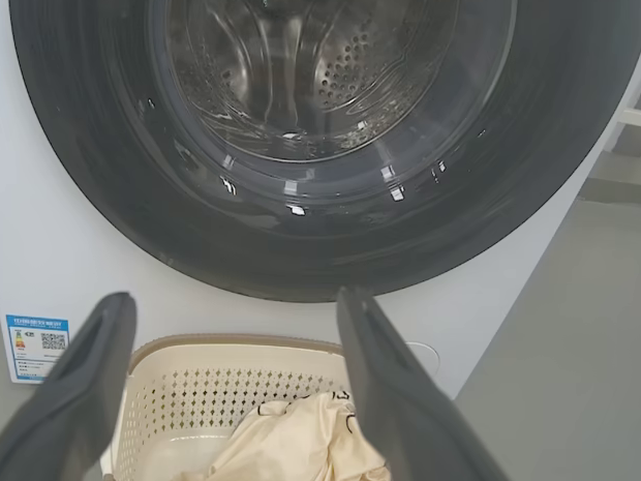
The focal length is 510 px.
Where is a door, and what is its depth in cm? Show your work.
Location: (75, 61)
Endpoints: (23, 77), (628, 77)
Size in the image = 628 − 23 = 605 px
Physical size ≈ 45.6 cm
Depth = focal length × physical size / size in the image = 510 × 45.6 / 605 = 38.4 cm
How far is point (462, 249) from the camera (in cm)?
47.4
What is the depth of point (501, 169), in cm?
43.9
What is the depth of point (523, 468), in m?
0.62
